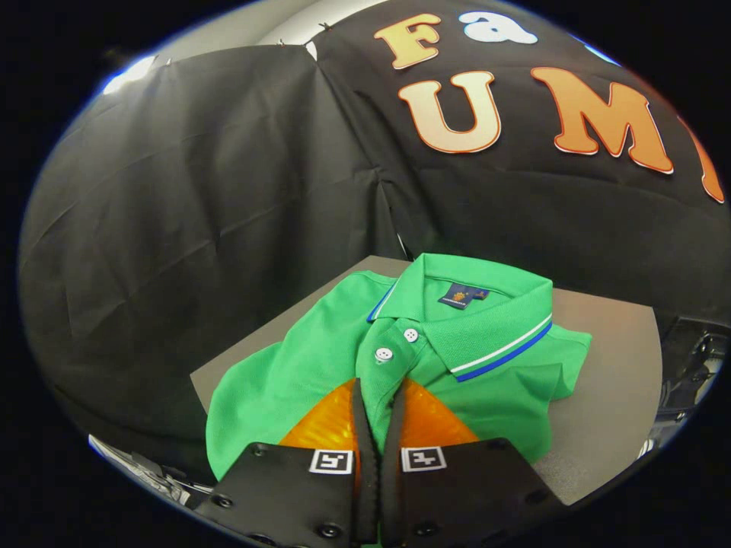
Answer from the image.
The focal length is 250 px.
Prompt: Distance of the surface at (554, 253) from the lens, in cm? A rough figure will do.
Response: 61

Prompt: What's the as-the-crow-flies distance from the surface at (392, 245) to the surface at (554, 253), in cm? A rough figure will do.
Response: 66

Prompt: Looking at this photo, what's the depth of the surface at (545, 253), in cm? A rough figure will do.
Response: 64

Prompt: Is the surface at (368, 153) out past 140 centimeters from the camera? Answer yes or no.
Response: No.

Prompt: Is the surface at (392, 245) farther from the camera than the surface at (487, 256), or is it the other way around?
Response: surface at (392, 245)

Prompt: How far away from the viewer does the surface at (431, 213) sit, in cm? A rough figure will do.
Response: 94

